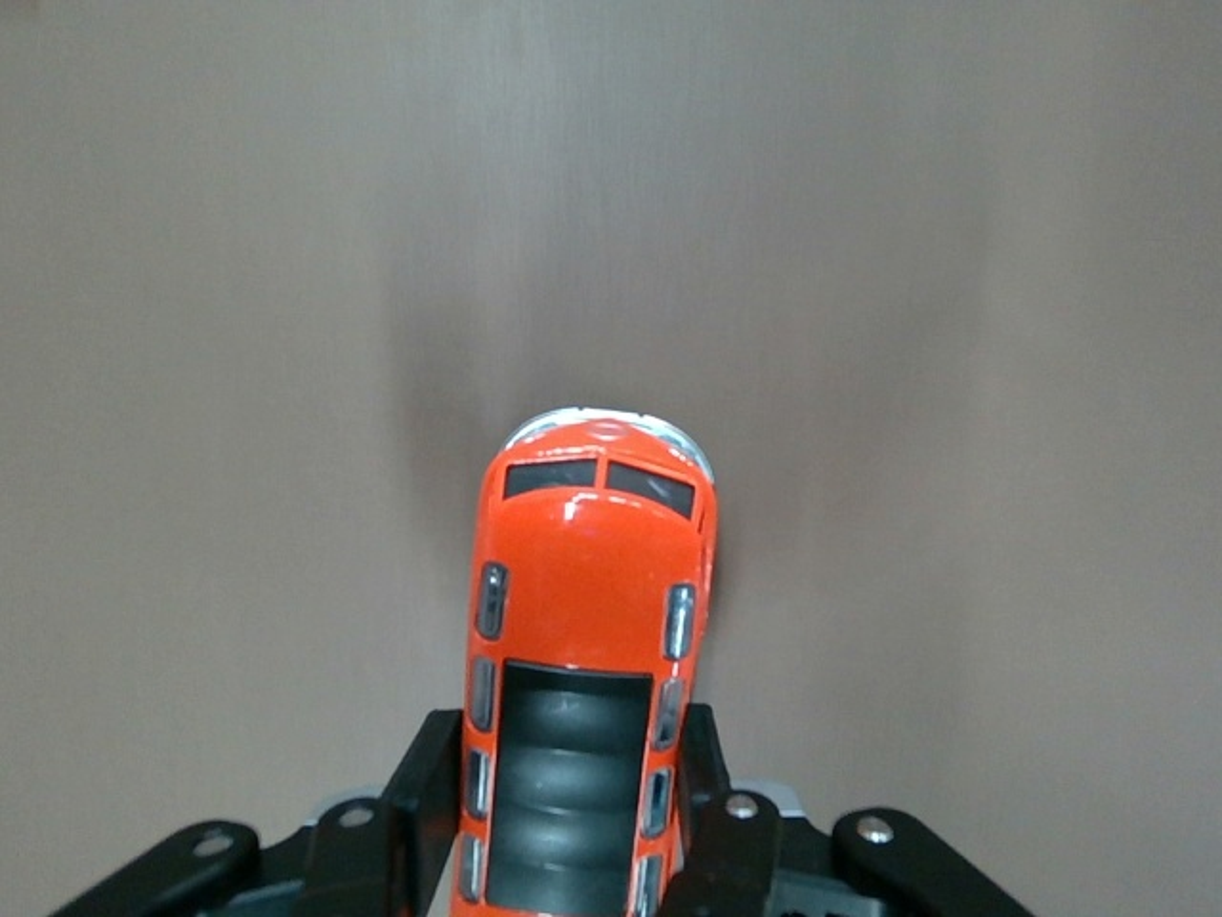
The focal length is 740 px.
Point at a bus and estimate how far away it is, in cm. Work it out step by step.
Position in the image: (596, 516)
Edge pixels: (469, 658), (693, 675)
Size in pixels = √((693 - 469)² + (675 - 658)²) = 225 px
True size ≈ 4.2 cm
Depth = focal length · true size / size in pixels = 740 · 4.2 / 225 = 13.8 cm
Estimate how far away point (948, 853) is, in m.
0.10
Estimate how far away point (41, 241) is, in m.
0.17
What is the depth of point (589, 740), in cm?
13.4
